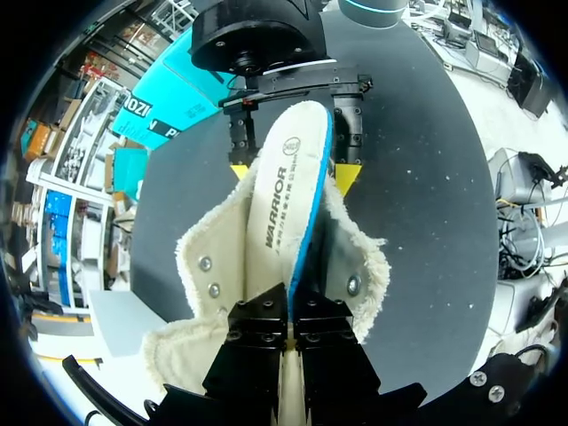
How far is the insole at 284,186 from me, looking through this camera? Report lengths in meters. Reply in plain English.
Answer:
Relative to the camera, the insole at 284,186 sits at a depth of 0.118 m.
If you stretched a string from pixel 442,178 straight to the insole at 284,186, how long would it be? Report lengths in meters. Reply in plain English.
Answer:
The straight-line distance between pixel 442,178 and the insole at 284,186 is 0.153 m.
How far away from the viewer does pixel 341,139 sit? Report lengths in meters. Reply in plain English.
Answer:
The z-distance from the camera to pixel 341,139 is 0.125 m.
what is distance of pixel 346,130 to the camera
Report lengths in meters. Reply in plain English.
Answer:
Measured from the camera, pixel 346,130 is 0.120 m away.
